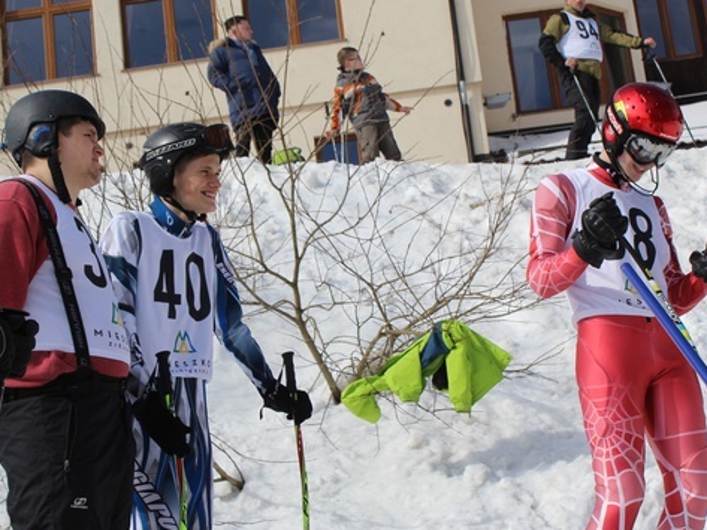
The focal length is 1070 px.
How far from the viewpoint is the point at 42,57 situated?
15.2 metres

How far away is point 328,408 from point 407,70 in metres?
8.67

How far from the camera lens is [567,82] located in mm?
11356

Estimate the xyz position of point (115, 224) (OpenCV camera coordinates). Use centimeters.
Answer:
(-85, -14, 378)

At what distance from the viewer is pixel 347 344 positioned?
24.1 feet

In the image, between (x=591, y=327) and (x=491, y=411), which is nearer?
(x=591, y=327)

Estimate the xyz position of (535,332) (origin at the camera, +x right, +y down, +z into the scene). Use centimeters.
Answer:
(130, 48, 767)

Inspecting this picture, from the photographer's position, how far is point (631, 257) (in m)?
4.12

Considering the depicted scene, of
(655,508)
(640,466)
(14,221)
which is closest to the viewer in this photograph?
(14,221)

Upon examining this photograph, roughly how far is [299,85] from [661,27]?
7.42 metres

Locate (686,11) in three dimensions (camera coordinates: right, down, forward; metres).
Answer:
(5.75, -4.39, 18.70)

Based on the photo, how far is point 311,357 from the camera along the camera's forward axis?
741 centimetres

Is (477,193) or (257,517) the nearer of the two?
(257,517)

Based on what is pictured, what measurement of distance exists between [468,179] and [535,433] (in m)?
4.04

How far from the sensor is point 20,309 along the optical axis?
2.94m

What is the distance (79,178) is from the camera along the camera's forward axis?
3.38m

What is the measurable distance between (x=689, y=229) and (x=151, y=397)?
6.80 meters

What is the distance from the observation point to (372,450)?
6412 millimetres

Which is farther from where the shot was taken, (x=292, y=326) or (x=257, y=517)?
(x=292, y=326)

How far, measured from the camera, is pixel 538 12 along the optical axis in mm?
16792

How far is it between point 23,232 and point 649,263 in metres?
2.40

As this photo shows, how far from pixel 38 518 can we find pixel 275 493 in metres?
3.23

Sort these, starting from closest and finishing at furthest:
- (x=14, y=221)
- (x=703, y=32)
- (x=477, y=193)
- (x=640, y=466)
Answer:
(x=14, y=221) < (x=640, y=466) < (x=477, y=193) < (x=703, y=32)
